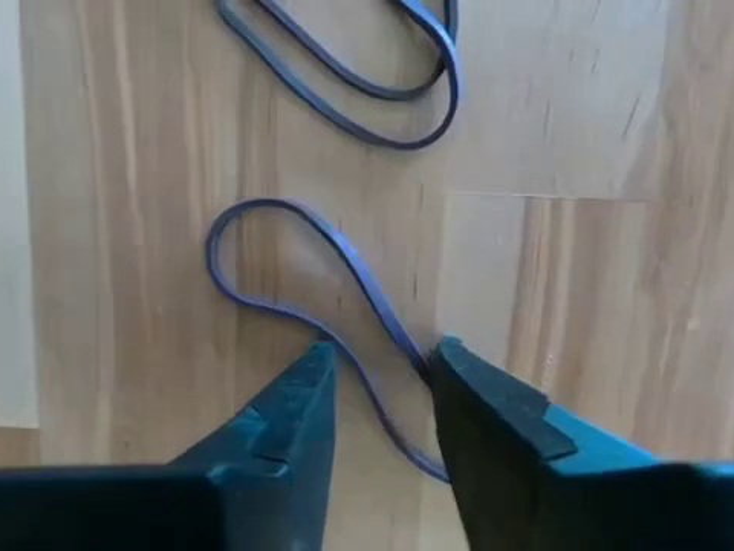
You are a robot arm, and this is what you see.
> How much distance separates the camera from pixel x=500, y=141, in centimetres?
10.3
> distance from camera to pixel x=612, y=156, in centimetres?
10.5
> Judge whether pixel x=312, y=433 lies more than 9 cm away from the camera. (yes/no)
no
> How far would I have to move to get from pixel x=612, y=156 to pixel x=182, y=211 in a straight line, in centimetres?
9.0
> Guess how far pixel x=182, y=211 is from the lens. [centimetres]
10.1
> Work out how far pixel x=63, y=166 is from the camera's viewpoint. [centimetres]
9.7
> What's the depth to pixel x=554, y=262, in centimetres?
10.8
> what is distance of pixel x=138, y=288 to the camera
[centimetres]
10.2
